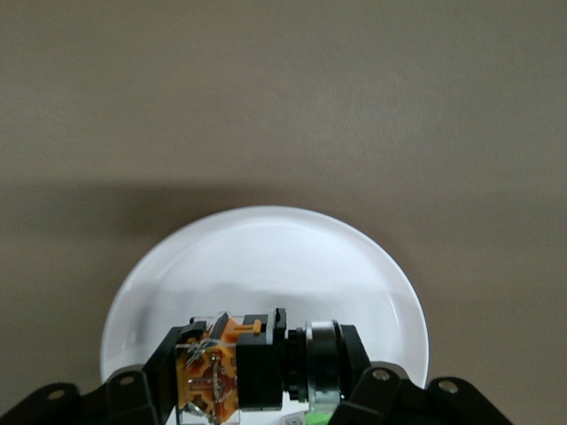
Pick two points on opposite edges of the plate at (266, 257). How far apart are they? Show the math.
Real size ≈ 16.5 cm
Edges: (118, 292), (416, 297)
Apparent size = √((416 - 118)² + (297 - 292)²) = 298 px
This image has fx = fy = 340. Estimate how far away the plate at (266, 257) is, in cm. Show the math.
Depth = focal length × real size / apparent size = 340 × 16.5 / 298 = 18.8 cm
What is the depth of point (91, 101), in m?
0.184
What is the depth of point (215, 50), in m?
0.184
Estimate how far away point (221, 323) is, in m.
0.139
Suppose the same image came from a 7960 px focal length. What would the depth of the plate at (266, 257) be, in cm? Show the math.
Depth = focal length × real size / apparent size = 7960 × 16.5 / 298 = 440.7 cm
